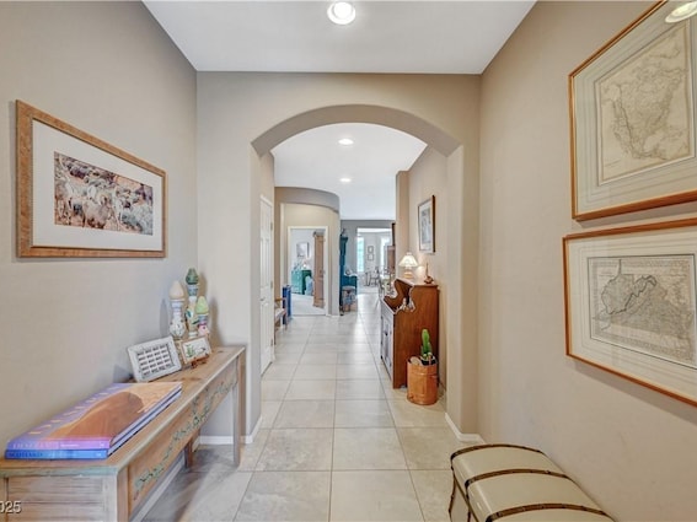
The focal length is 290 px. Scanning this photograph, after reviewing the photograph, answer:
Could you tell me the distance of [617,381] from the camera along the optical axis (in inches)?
44.4

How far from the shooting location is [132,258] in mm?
1559

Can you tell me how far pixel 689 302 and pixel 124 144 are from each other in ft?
7.86

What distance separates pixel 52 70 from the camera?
1.13 metres

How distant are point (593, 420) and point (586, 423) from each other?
4 centimetres

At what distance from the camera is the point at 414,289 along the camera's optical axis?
10.8ft

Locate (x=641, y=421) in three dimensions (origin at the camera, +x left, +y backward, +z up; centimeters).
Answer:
(-102, -103, -56)

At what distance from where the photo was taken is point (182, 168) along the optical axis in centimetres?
204

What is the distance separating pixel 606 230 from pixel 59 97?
223 centimetres

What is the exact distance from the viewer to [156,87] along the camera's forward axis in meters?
1.77

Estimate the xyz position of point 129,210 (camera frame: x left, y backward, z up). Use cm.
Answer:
(117, -154, 27)

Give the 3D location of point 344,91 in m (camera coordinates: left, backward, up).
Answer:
(0.03, -2.22, 1.29)

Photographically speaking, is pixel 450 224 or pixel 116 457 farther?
pixel 450 224

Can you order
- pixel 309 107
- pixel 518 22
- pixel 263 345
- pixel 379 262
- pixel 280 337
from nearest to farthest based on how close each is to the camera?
pixel 518 22 < pixel 309 107 < pixel 263 345 < pixel 280 337 < pixel 379 262

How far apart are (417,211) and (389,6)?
289cm

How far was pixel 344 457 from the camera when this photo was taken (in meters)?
2.11

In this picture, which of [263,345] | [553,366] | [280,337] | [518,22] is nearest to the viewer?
[553,366]

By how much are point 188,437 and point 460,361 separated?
1893 mm

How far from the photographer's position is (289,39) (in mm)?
1867

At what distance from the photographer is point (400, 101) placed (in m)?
2.24

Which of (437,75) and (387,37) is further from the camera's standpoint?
(437,75)

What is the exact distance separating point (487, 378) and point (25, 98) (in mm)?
2850
